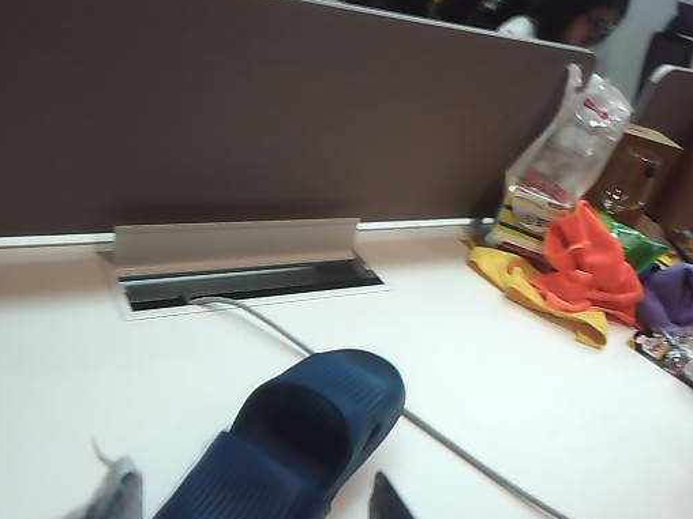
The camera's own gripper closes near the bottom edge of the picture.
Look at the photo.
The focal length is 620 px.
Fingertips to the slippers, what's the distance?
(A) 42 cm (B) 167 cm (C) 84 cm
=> A
